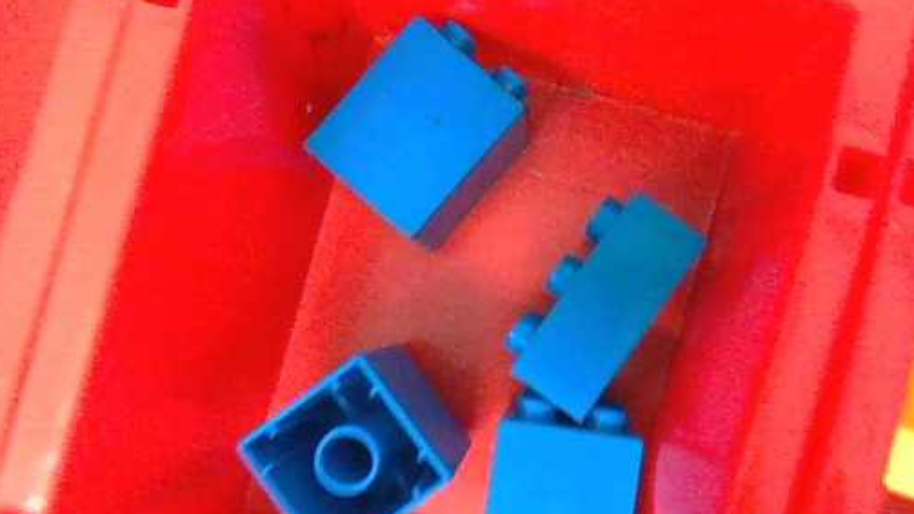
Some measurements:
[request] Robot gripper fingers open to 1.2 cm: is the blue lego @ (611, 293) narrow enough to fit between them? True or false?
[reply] false
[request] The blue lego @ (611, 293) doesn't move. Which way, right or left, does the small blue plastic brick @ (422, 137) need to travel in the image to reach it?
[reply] right
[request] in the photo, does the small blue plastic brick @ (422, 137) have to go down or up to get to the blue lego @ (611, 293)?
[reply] down
